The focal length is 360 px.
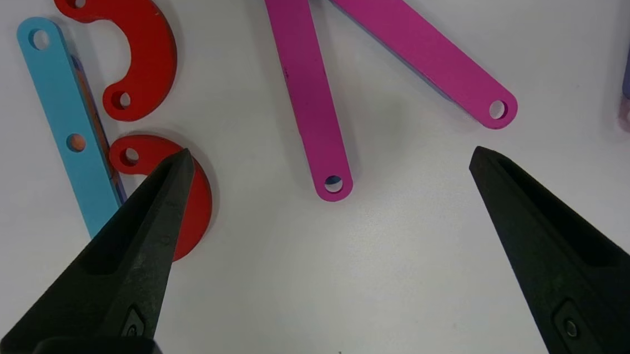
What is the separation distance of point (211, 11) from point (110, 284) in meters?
0.150

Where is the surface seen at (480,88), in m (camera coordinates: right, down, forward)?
(0.083, -0.044, 0.179)

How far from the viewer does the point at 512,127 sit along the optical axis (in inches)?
7.64

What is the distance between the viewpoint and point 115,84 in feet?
0.573

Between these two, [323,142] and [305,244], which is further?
[305,244]

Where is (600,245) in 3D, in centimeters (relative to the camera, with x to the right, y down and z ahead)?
(6.3, 1.5, 8.0)

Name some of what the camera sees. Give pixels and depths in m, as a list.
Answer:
- blue strip [70, 126]: 0.174 m

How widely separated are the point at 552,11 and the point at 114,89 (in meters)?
0.225

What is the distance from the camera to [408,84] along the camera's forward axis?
188mm

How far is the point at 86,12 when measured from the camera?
167 millimetres

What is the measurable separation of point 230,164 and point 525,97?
162 millimetres

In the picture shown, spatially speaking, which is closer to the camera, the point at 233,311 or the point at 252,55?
the point at 252,55

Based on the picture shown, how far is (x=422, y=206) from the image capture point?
0.660 feet

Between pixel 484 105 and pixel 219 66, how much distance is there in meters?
0.136

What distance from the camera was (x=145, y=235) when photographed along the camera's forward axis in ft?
0.268

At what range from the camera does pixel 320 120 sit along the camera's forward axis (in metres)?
0.180

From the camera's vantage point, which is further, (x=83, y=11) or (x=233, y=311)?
(x=233, y=311)

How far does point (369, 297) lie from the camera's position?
211 mm
